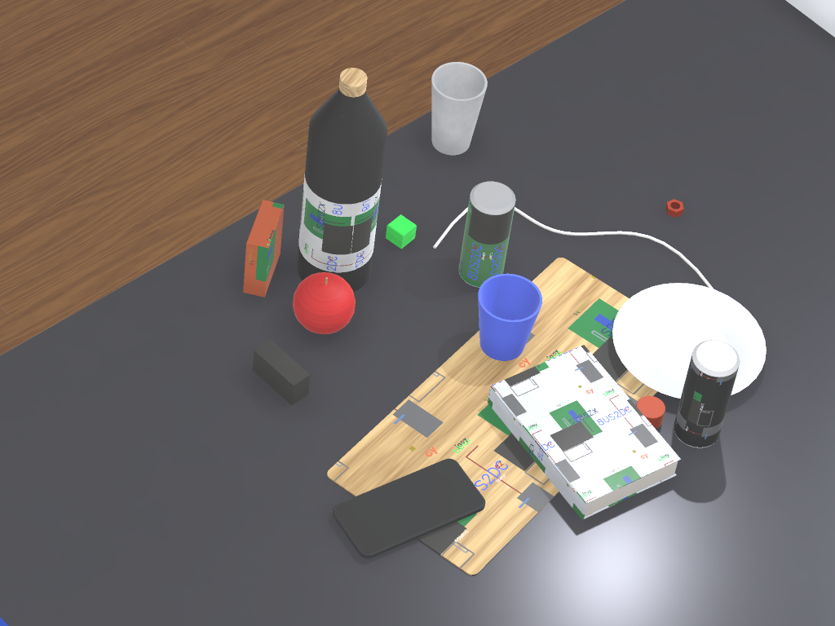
Operator: Please identify which of point column 322, row 55 and the cylinder at pixel column 651, row 409 is nearest the camera.
Robot: the cylinder at pixel column 651, row 409
Operator: Please identify which of point column 288, row 186 and the can at pixel column 486, row 232 is nearest the camera.
Robot: the can at pixel column 486, row 232
Operator: Please identify which of point column 351, row 534 and point column 537, row 75 is nearest the camera.
Robot: point column 351, row 534
Operator: Please identify which of point column 102, row 478 and point column 278, row 189 is nearest the camera.
Robot: point column 102, row 478
Operator: The bottle at pixel column 342, row 183 and the can at pixel column 486, row 232: distance in m?
Robot: about 0.2 m
Operator: How far away does the bottle at pixel column 342, row 183 sit from the point where this was shot in m?
Robot: about 3.0 m
Operator: From where this photo was taken, how far away is point column 651, row 337 in m?
Robot: about 3.2 m
Operator: Please estimate how far point column 288, row 186 lies from the cylinder at pixel column 651, row 409. Report lengths in m.
Robot: about 1.2 m
